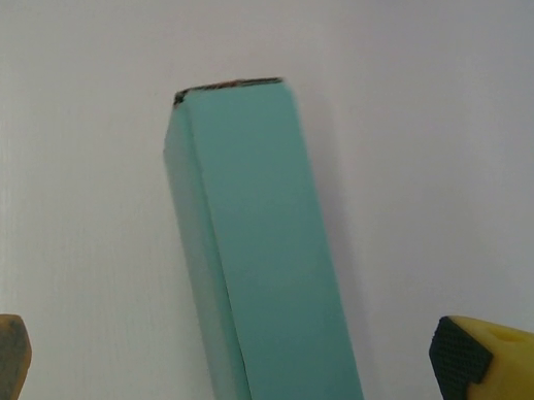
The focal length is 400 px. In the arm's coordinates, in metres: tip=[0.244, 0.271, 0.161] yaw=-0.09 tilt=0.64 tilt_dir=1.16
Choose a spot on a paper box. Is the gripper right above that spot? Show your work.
Paper box: pixel (271, 261)
Spot straight below the gripper: (173, 285)
Offset right in the picture ≈ 0.023 m
Offset up in the picture ≈ 0.016 m
Picture right, in the arm's axes = (cos(yaw), sin(yaw)) = (cos(-0.09), sin(-0.09)) = (0.996, -0.090)
Picture up, in the arm's axes = (-sin(yaw), cos(yaw)) = (0.090, 0.996)
Move = offset right × picture right + offset up × picture up = 0.023 × (0.996, -0.090) + 0.016 × (0.090, 0.996) = (0.024, 0.014) m
New position = tip + move = (0.244, 0.271) + (0.024, 0.014) = (0.268, 0.285) m
Distance to move = √(0.024² + 0.014²) = 0.028 m
Lined up (within 0.02 m)? 0.028 ≥ 0.02, so no
